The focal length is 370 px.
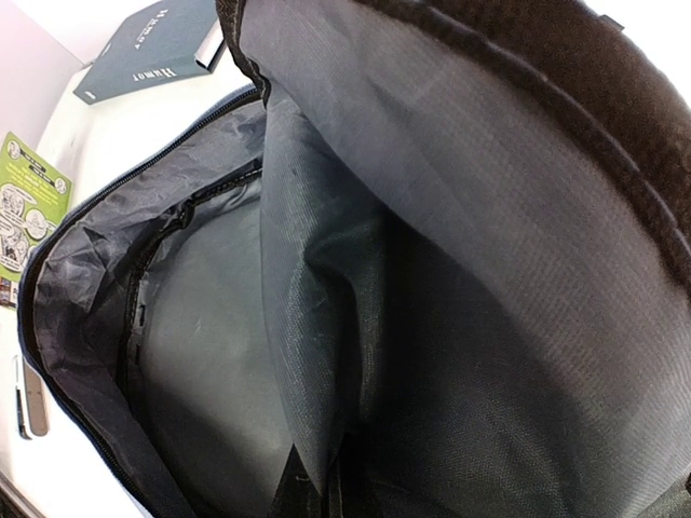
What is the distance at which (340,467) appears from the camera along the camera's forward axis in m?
0.079

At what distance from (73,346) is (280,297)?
21.9cm

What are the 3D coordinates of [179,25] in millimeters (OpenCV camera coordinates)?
(-200, -297, 379)

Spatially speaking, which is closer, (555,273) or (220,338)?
(555,273)

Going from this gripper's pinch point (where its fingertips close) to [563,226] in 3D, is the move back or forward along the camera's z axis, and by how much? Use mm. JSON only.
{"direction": "back", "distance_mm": 33}

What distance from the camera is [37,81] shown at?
494 millimetres

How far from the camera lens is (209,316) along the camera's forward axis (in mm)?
237

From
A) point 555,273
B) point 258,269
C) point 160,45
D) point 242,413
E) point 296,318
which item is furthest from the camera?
point 160,45

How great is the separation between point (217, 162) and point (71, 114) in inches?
19.20

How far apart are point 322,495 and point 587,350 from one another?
2.53 inches

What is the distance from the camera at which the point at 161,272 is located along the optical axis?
267 mm

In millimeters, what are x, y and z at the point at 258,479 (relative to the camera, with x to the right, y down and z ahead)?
(-46, 129, 189)

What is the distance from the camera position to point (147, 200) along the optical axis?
8.89 inches

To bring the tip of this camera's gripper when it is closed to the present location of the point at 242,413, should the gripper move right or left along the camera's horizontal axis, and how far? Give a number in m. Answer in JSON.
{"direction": "left", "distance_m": 0.060}

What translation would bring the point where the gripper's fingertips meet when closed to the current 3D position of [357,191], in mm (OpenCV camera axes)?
(4, -71, 13)

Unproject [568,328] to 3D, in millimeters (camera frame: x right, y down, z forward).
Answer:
(49, 15, 67)

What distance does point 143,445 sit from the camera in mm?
180

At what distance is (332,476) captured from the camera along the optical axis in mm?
75

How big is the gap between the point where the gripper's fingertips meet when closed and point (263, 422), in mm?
125

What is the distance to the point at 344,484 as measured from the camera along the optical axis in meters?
0.073

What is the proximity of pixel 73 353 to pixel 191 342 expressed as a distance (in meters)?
0.090

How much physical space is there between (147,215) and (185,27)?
11.39 inches

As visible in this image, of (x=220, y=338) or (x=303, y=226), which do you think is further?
(x=220, y=338)

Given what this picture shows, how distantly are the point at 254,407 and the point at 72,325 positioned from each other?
0.149 metres

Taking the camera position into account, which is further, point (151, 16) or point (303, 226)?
point (151, 16)

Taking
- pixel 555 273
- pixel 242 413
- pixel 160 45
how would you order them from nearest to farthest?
pixel 555 273, pixel 242 413, pixel 160 45

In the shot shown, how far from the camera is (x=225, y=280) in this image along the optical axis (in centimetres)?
24.2
